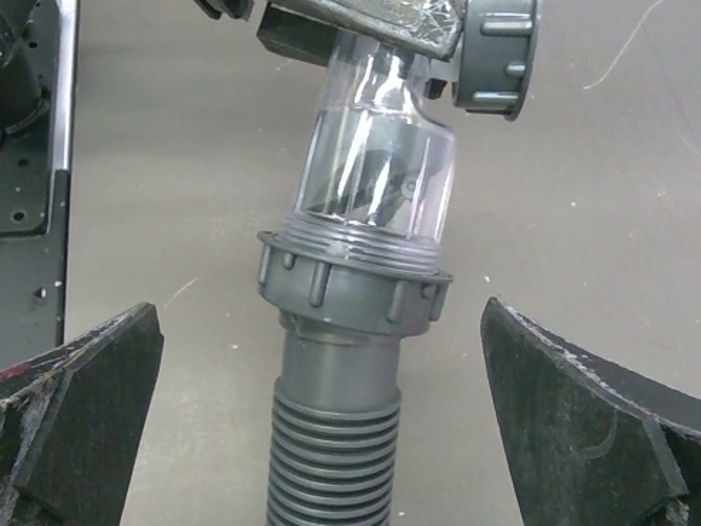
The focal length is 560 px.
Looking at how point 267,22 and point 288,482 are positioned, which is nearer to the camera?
point 288,482

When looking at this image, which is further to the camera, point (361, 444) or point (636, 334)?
point (636, 334)

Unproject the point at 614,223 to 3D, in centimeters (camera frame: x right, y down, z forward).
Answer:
(21.2, -3.2, 45.0)

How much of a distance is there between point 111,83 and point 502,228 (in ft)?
1.030

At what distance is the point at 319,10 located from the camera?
0.524 feet

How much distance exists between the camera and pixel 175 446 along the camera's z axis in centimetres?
32.8

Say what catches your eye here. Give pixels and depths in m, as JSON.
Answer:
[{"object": "grey ribbed hose", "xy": [331, 485], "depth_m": 0.174}, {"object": "elbow", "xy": [372, 157], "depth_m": 0.171}]

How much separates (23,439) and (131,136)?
0.353 m

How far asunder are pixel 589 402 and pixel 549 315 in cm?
33.4

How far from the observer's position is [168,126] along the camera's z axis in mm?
403

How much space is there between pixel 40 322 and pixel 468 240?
293mm

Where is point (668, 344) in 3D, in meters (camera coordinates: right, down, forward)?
(0.237, 0.060, 0.420)

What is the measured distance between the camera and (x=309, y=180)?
17.6 cm

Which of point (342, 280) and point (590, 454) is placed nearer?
point (590, 454)

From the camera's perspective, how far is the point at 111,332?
0.117m

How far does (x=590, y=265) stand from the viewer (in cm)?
43.1

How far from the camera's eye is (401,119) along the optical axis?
17.1 centimetres

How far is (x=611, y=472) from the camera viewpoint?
84 mm
